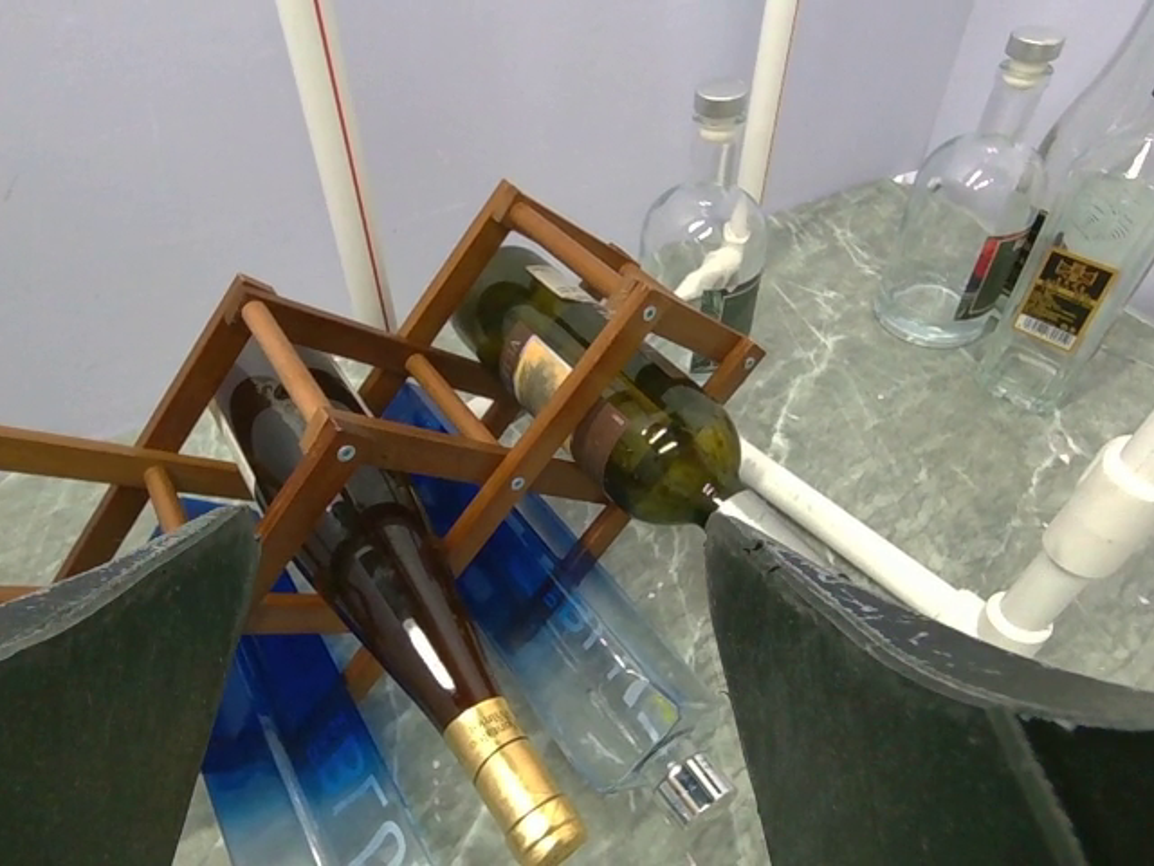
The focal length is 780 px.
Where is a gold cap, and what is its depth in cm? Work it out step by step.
Pixel: (536, 816)
Edges: (485, 803), (544, 768)
Apparent size = √((544 − 485)² + (803 − 768)²) = 69 px
True size ≈ 2.6 cm
Distance from the camera = focal length × true size / apparent size = 780 × 2.6 / 69 = 29.4 cm
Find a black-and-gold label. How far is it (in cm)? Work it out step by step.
Pixel: (1071, 284)
Edges: (1043, 341), (1085, 258)
Apparent size = √((1085 − 1043)² + (341 − 258)²) = 93 px
True size ≈ 6.4 cm
Distance from the camera = focal length × true size / apparent size = 780 × 6.4 / 93 = 53.7 cm
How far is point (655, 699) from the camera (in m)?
0.392
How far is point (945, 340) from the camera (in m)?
0.659
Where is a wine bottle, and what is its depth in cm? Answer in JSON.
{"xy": [370, 560], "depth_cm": 35.7}
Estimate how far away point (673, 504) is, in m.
0.377
